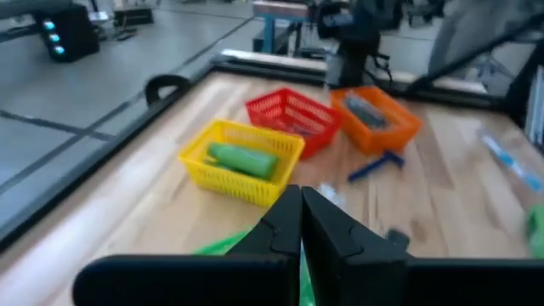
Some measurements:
**If the orange basket at pixel [375, 141] stays put, which way does the green basket at pixel [219, 246] go to reach it, right or left?**
right

**Is the orange basket at pixel [375, 141] too wide for fingers limited to a 70 mm opening?**
yep

**The yellow basket at pixel [259, 191] stays where it is. Does the orange basket at pixel [375, 141] need to be moved left or right to reach it?**
left

